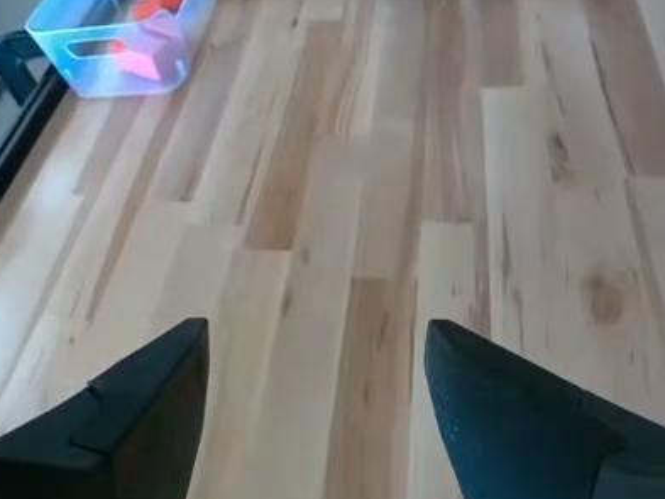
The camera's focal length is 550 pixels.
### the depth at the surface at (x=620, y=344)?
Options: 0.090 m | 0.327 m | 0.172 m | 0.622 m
0.327 m

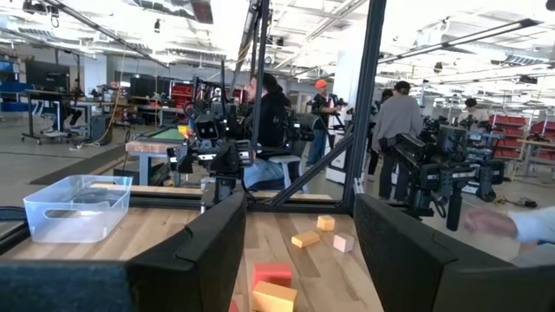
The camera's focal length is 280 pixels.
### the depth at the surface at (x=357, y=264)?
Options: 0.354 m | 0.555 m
0.555 m

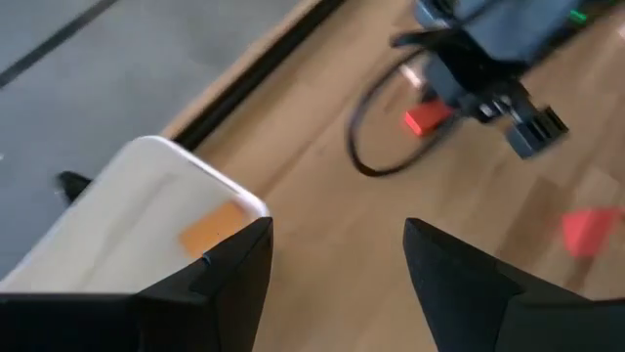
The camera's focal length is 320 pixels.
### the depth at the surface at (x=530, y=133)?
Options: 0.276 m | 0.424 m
0.276 m

